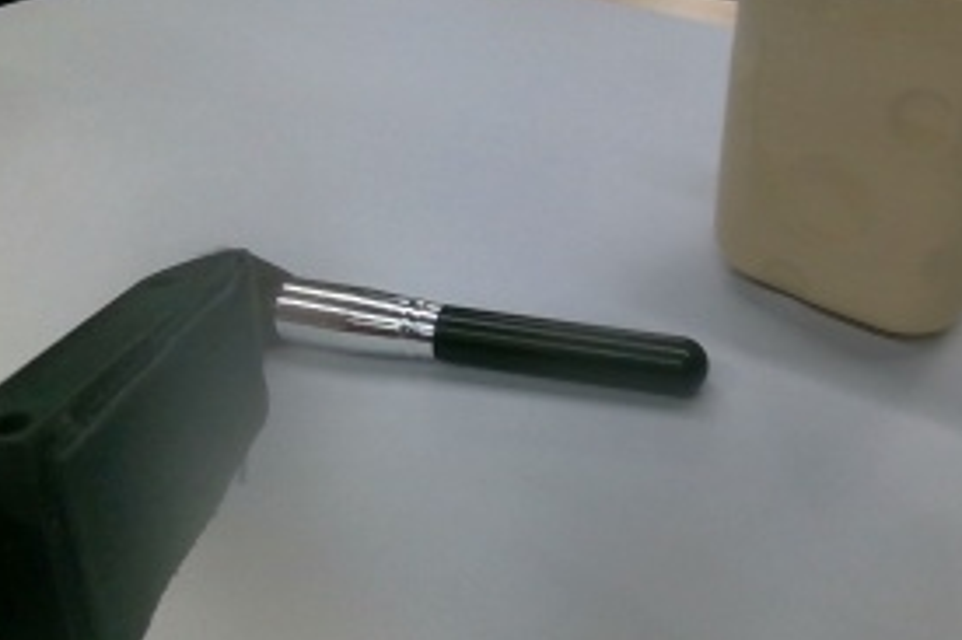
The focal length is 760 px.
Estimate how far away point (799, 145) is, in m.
0.213
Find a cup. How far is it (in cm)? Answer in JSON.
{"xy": [897, 61], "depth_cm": 18.6}
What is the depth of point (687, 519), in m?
0.187
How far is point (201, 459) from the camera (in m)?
0.073
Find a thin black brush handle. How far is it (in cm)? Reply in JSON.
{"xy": [652, 361], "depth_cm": 21.4}
